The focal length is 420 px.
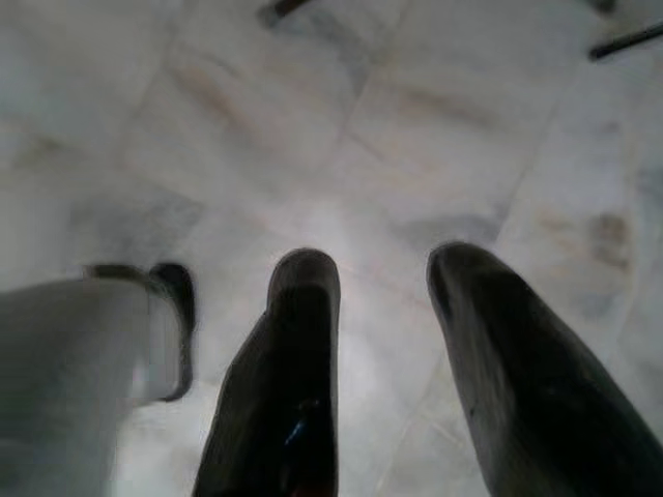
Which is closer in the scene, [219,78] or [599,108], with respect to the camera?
[219,78]

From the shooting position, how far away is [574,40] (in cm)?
81.7

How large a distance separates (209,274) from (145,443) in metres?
0.26

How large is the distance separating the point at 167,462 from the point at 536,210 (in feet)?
2.38

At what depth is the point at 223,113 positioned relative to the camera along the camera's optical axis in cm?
61.6

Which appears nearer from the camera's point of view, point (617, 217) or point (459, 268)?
point (459, 268)

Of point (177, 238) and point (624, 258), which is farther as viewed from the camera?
point (624, 258)

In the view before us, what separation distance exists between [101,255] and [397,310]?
45.1 cm

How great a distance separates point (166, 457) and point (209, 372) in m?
0.13

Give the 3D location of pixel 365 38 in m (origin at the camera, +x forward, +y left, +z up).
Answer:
(0.665, -0.051, 0.327)

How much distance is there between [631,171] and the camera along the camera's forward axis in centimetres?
81.5

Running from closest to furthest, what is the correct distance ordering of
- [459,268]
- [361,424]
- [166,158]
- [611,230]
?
1. [459,268]
2. [166,158]
3. [361,424]
4. [611,230]

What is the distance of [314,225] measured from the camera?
2.134ft

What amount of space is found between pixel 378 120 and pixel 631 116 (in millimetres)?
546

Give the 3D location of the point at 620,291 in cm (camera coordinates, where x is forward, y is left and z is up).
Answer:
(79.4, -54.8, -9.2)

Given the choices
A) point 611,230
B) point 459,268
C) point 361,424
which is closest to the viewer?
point 459,268

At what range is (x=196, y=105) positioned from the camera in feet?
1.99

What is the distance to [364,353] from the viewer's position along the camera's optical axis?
66.9cm

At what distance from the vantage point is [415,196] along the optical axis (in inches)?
27.03

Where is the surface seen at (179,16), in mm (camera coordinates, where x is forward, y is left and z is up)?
(602, 223, 330)

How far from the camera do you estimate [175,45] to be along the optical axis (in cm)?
60.1

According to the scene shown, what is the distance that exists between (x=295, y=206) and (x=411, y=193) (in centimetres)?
19.3

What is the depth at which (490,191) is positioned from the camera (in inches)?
28.28
